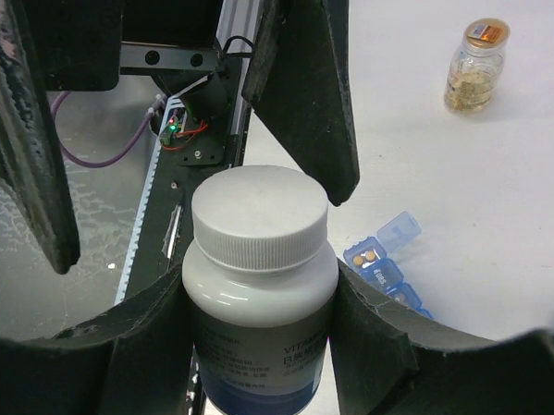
gap fingertips the ribbed white cap: 60 millimeters
distance from fingertips to the white pill bottle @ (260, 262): 61 millimeters
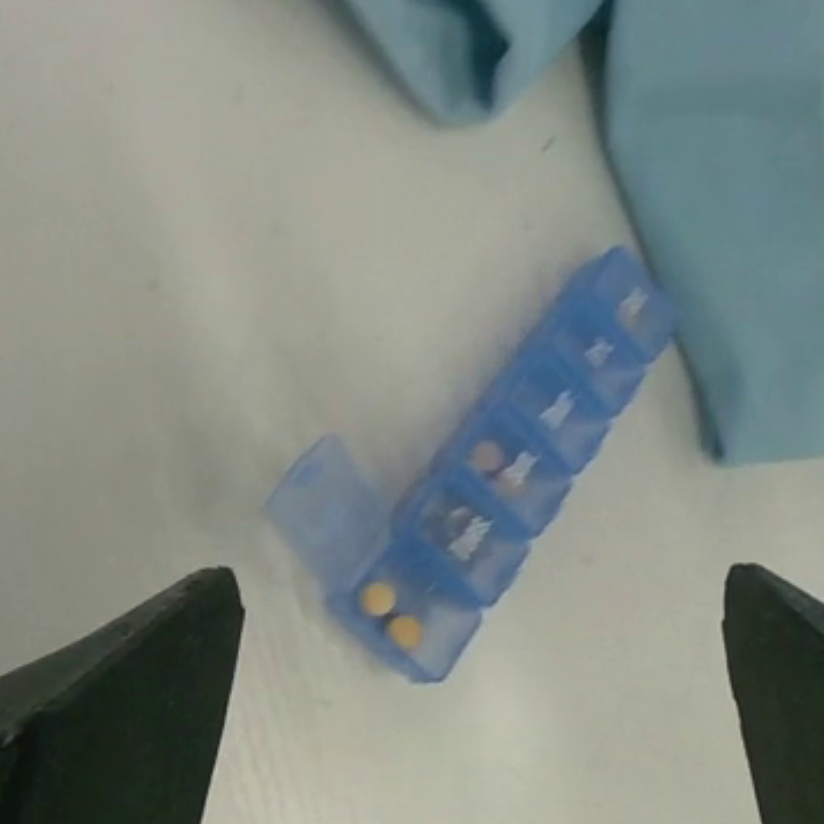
gap fingertips the blue organiser strip @ (413, 575): 116 millimeters
